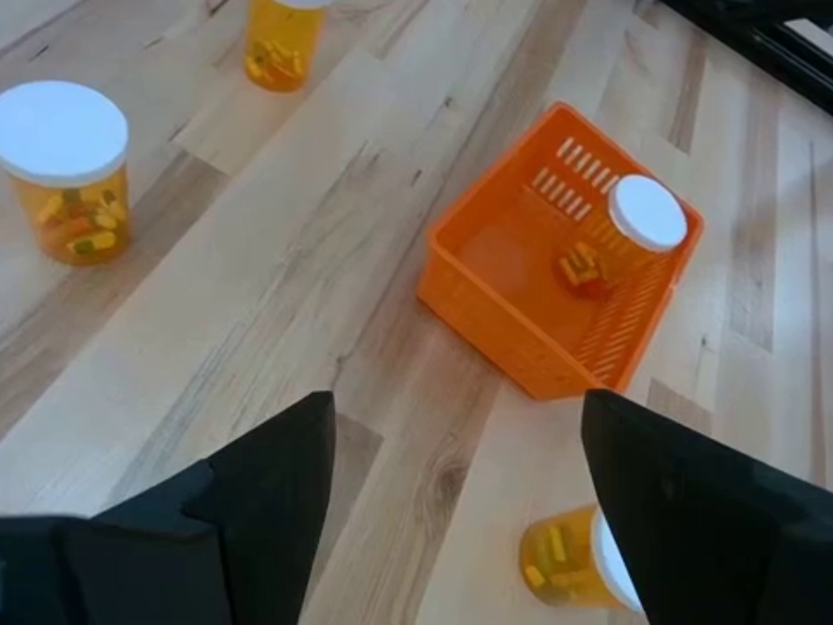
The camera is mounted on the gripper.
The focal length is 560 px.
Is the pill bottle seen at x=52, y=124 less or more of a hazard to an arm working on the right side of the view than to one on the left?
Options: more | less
less

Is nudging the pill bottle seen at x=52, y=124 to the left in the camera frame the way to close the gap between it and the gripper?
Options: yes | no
no

